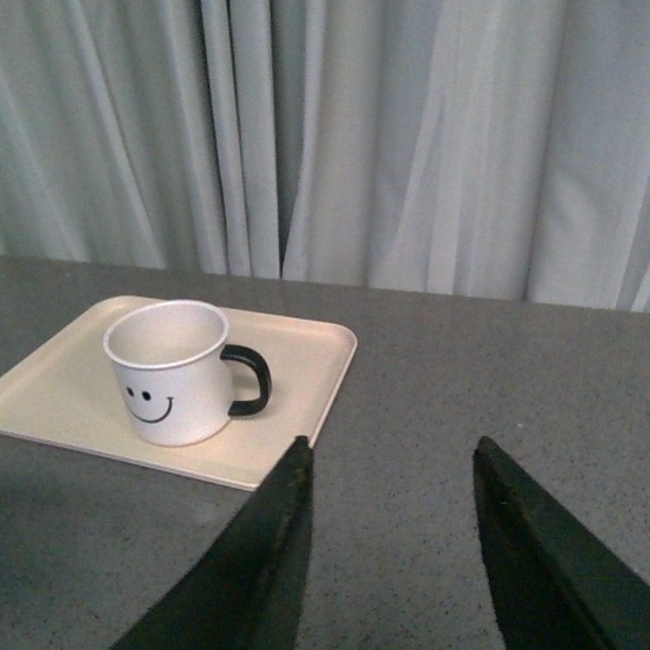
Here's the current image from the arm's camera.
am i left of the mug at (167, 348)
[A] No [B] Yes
A
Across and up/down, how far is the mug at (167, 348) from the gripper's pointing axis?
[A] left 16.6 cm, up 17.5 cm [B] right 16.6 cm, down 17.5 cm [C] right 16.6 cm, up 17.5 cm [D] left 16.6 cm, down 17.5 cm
D
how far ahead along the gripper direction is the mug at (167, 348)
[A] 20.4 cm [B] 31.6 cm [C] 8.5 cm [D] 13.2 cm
B
